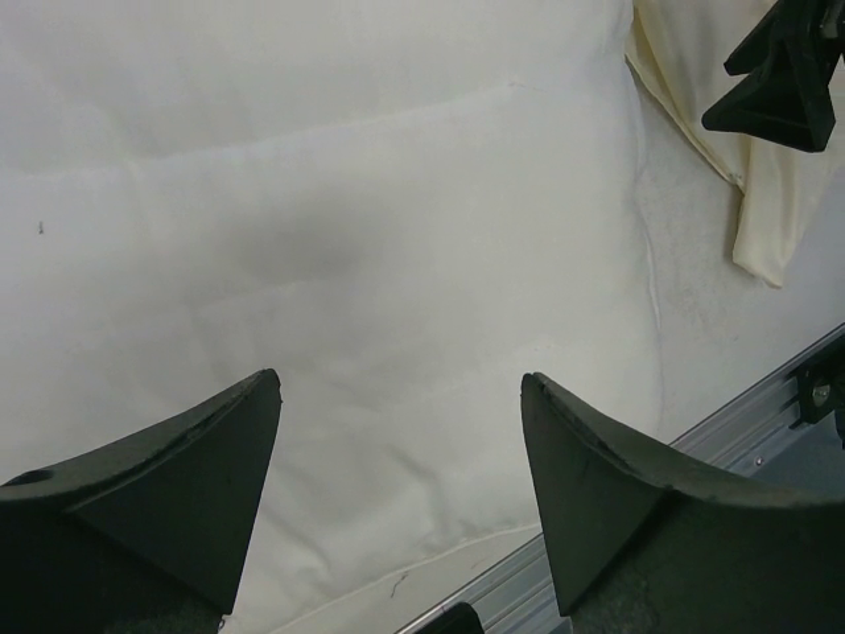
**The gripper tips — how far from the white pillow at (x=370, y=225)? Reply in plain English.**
The gap from the gripper tips to the white pillow at (x=370, y=225) is around 9.4 centimeters.

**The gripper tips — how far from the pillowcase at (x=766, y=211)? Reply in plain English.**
The gap from the gripper tips to the pillowcase at (x=766, y=211) is around 42.4 centimeters.

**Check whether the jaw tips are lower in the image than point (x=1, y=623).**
No.

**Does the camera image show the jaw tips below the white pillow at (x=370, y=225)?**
Yes.

